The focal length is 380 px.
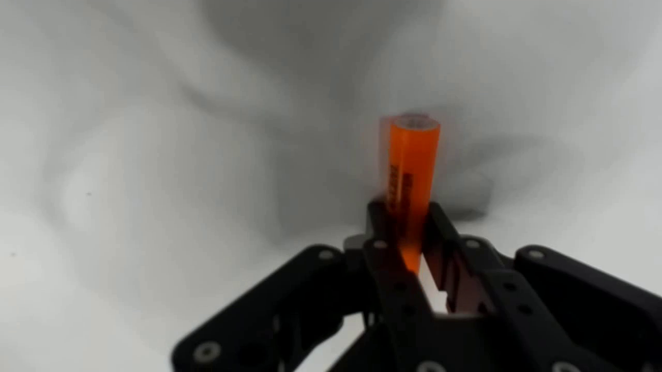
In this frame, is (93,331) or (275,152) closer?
(275,152)

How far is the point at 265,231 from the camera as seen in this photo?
0.552ft

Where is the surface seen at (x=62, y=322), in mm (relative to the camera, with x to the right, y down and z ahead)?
(-136, 68, 191)

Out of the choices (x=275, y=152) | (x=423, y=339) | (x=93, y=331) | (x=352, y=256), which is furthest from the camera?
(x=93, y=331)

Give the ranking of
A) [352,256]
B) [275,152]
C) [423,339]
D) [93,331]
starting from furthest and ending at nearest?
[93,331] → [275,152] → [352,256] → [423,339]

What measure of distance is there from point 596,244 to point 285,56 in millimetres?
160

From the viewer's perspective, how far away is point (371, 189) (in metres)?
0.159

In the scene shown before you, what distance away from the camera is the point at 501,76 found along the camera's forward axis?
0.454 feet

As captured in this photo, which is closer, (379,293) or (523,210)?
(379,293)

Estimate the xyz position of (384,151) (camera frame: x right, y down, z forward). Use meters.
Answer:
(0.020, -0.014, 0.151)

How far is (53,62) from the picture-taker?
0.134 meters

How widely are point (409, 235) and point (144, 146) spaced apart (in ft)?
0.363

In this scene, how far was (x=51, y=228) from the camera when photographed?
16.5cm

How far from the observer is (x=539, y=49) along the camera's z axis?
0.134 m

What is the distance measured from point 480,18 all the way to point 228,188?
11.4 centimetres

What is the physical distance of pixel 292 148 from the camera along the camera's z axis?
151mm

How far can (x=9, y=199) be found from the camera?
0.158m

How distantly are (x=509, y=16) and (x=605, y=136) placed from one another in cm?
6.4

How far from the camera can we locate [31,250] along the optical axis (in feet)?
0.559

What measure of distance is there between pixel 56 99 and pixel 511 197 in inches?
7.21

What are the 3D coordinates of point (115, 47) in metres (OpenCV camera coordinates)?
(-0.076, -0.049, 0.132)

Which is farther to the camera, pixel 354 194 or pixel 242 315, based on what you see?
pixel 354 194

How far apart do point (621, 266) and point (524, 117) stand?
97 millimetres
